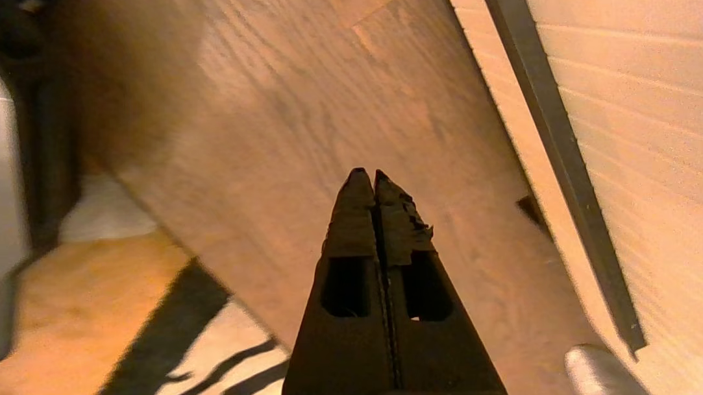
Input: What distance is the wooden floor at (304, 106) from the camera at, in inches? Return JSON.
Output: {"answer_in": 21.2}
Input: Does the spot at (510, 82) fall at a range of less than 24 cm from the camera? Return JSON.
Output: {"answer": false}
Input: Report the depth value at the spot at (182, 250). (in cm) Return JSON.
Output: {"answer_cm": 59.9}
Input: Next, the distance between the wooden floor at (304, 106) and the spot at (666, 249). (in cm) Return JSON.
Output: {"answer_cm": 40.5}
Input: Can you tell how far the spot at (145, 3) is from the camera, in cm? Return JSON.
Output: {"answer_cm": 46.9}
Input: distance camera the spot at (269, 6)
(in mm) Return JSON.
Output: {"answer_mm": 486}
